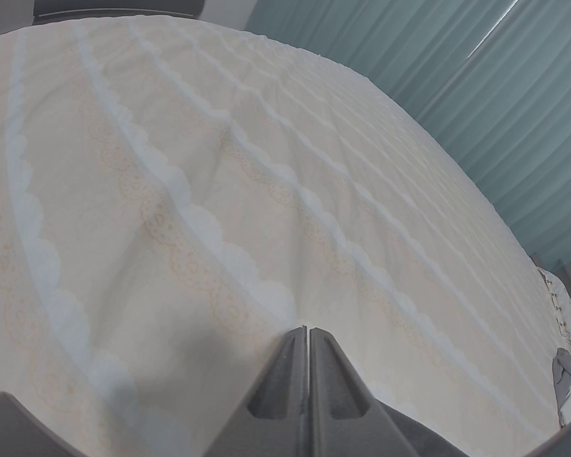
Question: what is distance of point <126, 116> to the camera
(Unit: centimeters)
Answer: Estimated at 13.2 centimeters.

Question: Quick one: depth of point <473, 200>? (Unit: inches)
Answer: It's about 20.4 inches away.

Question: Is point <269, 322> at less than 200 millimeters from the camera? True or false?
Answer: true

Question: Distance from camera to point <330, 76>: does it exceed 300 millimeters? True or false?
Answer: true

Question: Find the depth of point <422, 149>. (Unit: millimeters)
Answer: Point <422, 149> sits about 511 millimeters away.

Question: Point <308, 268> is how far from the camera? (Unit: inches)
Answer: About 5.2 inches.

